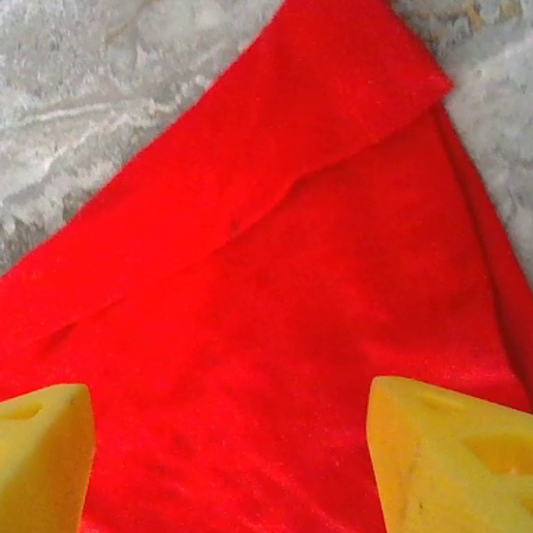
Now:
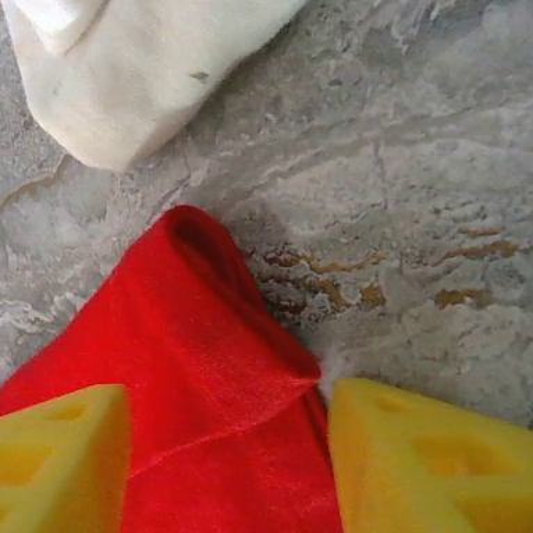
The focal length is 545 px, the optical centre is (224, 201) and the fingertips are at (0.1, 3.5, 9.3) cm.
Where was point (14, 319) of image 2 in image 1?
[132, 118]
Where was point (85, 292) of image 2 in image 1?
[217, 72]
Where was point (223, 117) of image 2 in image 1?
out of view
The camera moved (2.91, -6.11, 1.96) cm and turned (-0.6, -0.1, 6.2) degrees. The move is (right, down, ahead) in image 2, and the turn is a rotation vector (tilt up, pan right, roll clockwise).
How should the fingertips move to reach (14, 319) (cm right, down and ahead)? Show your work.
In image 1: (132, 118)
Lens distortion: small
Without the rotation = (132, 118) rotated by (0.6, 0.1, -6.2) degrees = (124, 123)
Disparity in y = 123 - 319 = -196 px
Pixels from centre = 123 - 201 = -78 px
Depth = (focal length · move down - pixels from centre · move ahead) / disparity = (545 · (-6.11) - (-78) · 1.96) / (-196) = (-3329.95 - (-152.88)) / (-196) = -3177.07 / (-196) = 16.2 cm
Right of the camera = (x - centre x) · depth / focal length = (14 - 224) · 16.2 / 545 = -6.2 cm
Down from the camera = (y - centre y) · depth / focal length = (319 - 201) · 16.2 / 545 = 3.5 cm
From the fingertips = (right, down, depth) - fingertips = (-6.2, 3.5, 16.2) - (0.1, 3.5, 9.3) = (-6.3, 0.0, 6.9) cm
Between the fingers? no
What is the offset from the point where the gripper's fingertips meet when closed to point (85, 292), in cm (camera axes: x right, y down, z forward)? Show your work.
In image 1: (217, 72)
Lens distortion: small
Without the rotation = (217, 72) rotated by (0.6, 0.1, -6.2) degrees = (204, 67)
Disparity in y = 67 - 292 = -225 px
Pixels from centre = 67 - 201 = -134 px
Depth = (focal length · move down - pixels from centre · move ahead) / disparity = (545 · (-6.11) - (-134) · 1.96) / (-225) = (-3329.95 - (-262.64)) / (-225) = -3067.31 / (-225) = 13.6 cm
Right of the camera = (x - centre x) · depth / focal length = (85 - 224) · 13.6 / 545 = -3.5 cm
Down from the camera = (y - centre y) · depth / focal length = (292 - 201) · 13.6 / 545 = 2.3 cm
From the fingertips = (right, down, depth) - fingertips = (-3.5, 2.3, 13.6) - (0.1, 3.5, 9.3) = (-3.6, -1.2, 4.3) cm
Between the fingers? no
